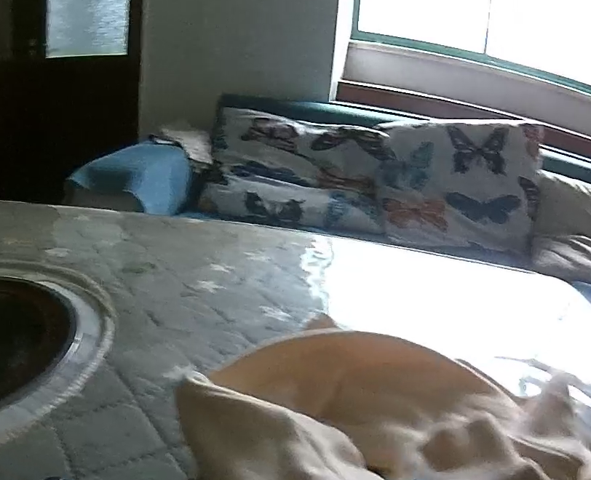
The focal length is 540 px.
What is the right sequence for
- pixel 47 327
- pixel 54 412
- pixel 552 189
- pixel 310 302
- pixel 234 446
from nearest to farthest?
pixel 234 446 → pixel 54 412 → pixel 47 327 → pixel 310 302 → pixel 552 189

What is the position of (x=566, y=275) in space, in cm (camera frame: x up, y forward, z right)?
(-7.6, 163.3, 89.7)

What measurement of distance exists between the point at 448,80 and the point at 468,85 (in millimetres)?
100

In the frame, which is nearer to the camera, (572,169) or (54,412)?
(54,412)

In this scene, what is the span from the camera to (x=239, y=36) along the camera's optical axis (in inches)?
80.81

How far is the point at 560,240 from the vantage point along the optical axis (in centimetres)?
175.0

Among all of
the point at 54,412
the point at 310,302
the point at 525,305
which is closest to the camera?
the point at 54,412

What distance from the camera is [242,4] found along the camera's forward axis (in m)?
2.014

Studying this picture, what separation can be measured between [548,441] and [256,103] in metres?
1.949

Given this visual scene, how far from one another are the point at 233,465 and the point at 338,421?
0.260 ft

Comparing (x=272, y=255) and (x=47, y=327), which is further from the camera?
(x=272, y=255)

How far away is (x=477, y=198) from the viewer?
5.908ft

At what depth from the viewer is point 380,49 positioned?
2543 millimetres

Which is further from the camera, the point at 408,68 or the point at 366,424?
the point at 408,68

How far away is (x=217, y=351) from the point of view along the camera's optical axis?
1.258 ft

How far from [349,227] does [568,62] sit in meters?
1.773

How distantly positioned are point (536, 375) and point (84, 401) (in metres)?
0.346

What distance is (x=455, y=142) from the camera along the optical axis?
1.816 m

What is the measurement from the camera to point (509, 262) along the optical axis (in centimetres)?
170.9

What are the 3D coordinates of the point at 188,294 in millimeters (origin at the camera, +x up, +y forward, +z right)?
(-47, 467, -93)

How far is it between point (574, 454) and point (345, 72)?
2550mm

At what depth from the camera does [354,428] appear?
10.81 inches

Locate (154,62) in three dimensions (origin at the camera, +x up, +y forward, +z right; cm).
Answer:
(76.1, 212.5, -55.8)
